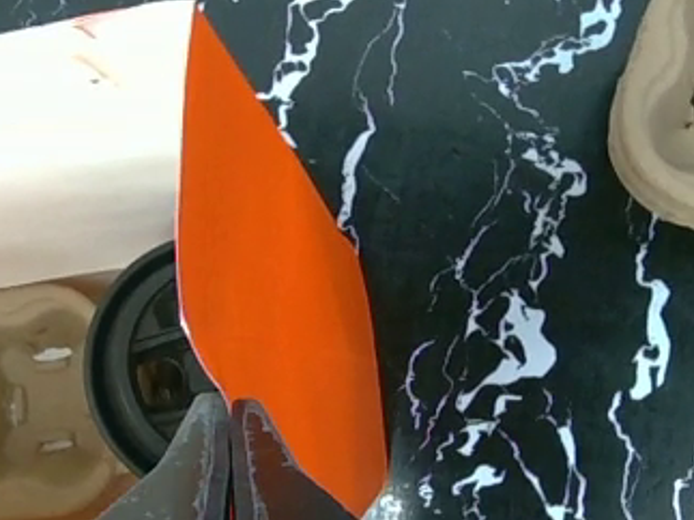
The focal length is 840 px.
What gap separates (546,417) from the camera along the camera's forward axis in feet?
1.26

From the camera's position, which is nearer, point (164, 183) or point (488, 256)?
point (164, 183)

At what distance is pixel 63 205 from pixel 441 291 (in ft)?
0.60

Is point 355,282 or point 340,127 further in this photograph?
point 340,127

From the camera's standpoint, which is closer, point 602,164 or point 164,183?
point 164,183

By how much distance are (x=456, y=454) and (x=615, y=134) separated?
152mm

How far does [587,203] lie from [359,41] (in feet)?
0.43

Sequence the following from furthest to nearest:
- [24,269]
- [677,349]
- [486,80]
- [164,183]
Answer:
[486,80]
[677,349]
[24,269]
[164,183]

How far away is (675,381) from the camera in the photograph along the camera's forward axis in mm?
380

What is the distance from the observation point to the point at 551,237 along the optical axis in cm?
39.4

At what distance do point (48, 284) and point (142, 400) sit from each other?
0.345 feet

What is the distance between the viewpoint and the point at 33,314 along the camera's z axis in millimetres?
372

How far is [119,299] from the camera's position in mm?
294

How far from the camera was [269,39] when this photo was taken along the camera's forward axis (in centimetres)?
42.2

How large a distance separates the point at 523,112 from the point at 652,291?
0.322ft

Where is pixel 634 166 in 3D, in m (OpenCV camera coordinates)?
(0.107, -0.035, 0.334)

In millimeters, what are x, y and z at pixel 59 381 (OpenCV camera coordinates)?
(-133, 56, 373)

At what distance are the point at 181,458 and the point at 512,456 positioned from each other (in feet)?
0.97

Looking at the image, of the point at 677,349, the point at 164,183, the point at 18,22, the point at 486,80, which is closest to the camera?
the point at 164,183

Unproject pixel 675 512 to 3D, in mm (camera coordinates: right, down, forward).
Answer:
(139, 108, 373)

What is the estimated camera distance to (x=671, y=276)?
38.6 cm

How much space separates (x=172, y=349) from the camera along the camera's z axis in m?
0.30

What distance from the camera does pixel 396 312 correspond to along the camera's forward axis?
0.40 meters
